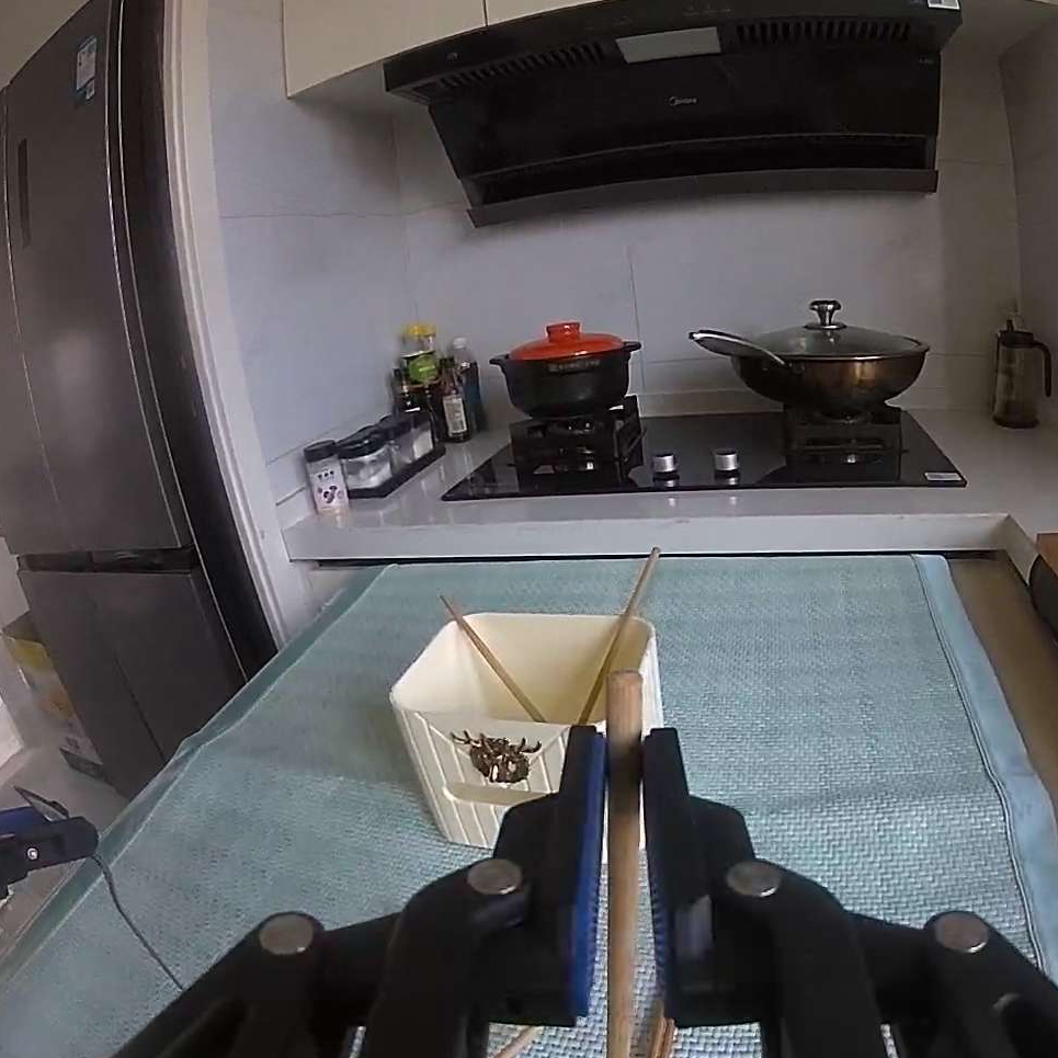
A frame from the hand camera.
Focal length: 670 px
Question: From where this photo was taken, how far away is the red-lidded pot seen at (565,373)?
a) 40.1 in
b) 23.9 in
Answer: a

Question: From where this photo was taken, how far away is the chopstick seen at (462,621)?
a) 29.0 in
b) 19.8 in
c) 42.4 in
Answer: b

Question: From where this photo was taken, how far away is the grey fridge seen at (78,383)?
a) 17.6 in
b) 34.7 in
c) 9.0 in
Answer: b

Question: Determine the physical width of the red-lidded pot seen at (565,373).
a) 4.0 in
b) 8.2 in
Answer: b

